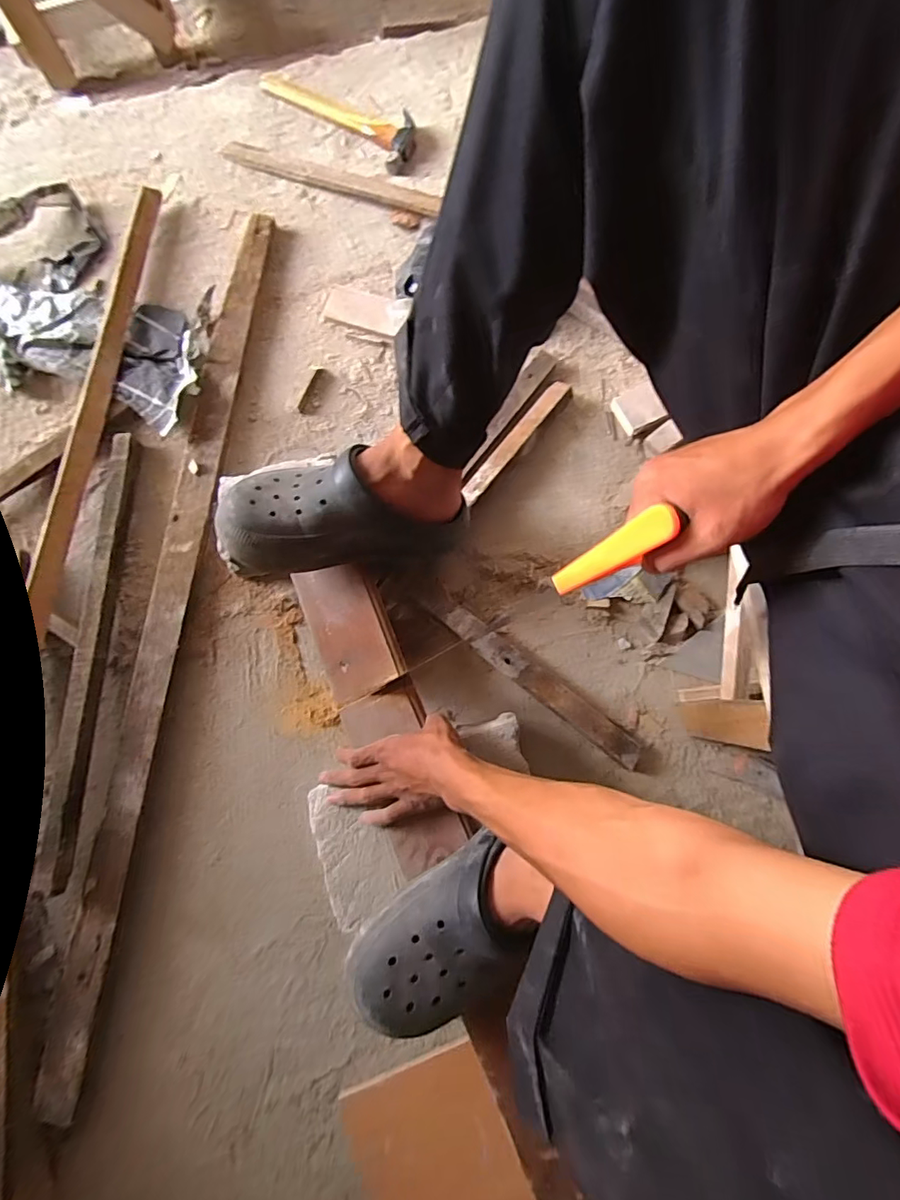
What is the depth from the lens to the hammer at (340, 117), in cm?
80.5
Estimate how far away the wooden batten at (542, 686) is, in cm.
62.8
